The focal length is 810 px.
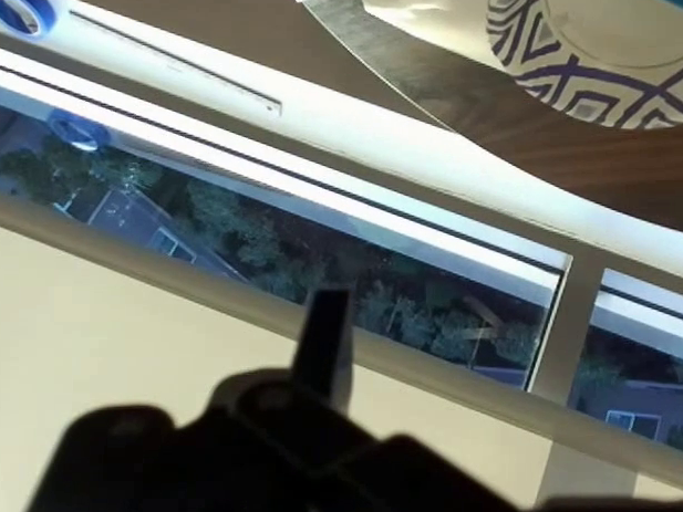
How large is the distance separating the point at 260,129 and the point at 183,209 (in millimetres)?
194

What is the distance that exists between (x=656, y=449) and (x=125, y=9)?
85.3 centimetres

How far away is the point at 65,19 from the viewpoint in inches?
44.26

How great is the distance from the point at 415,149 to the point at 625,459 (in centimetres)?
46.0

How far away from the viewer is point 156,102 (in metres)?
1.17

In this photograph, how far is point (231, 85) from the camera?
43.17 inches

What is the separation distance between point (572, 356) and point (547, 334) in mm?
45

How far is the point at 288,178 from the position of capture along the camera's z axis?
1.21 m

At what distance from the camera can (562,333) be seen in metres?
1.10

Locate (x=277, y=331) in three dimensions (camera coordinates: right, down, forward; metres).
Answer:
(-0.074, 0.088, 0.970)

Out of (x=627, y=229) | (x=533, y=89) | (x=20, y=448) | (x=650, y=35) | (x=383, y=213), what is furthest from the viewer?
(x=383, y=213)

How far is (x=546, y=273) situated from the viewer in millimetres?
1189

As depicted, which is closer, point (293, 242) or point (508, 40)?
point (508, 40)

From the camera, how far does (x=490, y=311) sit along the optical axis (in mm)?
1210

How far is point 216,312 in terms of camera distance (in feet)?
3.23

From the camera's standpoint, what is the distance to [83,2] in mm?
1070

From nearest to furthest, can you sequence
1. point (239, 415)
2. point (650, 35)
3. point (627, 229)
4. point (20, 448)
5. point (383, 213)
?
point (239, 415)
point (650, 35)
point (20, 448)
point (627, 229)
point (383, 213)

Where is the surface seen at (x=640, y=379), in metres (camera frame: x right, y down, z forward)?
(0.433, 0.180, 1.149)

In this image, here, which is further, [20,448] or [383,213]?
[383,213]

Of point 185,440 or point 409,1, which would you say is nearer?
point 185,440

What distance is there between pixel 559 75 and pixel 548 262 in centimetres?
67.7

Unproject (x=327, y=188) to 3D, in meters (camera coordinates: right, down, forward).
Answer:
(-0.020, -0.100, 1.204)

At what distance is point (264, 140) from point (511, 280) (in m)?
0.42
